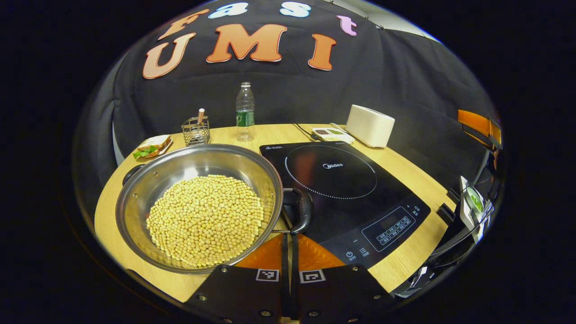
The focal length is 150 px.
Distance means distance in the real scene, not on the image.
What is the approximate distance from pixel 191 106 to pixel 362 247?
0.846 m

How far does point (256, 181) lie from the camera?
22.8 centimetres

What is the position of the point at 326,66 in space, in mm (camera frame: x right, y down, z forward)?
(223, -634, 615)

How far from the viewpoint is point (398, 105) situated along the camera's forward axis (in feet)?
2.831

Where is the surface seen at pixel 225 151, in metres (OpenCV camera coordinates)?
(-0.114, -0.028, 0.249)

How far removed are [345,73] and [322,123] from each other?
1.341 feet

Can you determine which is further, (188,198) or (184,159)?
(184,159)

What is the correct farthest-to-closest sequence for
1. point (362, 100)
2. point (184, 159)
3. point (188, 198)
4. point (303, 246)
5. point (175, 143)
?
point (362, 100)
point (175, 143)
point (184, 159)
point (188, 198)
point (303, 246)

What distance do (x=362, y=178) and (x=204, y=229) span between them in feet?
0.958

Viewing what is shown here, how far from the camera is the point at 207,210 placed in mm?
184

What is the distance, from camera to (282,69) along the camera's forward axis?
0.585 meters

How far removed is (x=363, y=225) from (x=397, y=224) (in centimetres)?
6.6

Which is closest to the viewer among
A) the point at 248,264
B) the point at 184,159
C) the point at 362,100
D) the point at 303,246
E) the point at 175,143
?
the point at 248,264

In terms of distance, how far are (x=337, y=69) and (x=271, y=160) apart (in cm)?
78.5

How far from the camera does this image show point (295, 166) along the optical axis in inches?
11.09

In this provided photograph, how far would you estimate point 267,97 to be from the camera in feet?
2.172

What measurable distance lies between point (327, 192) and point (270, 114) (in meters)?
0.635

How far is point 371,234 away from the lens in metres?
0.147

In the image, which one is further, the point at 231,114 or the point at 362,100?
the point at 362,100

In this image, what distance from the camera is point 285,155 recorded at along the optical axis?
1.038ft

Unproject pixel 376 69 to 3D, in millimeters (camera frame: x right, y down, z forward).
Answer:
(634, -765, 647)

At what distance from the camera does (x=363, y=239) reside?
0.141m

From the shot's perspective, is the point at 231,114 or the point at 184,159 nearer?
the point at 184,159
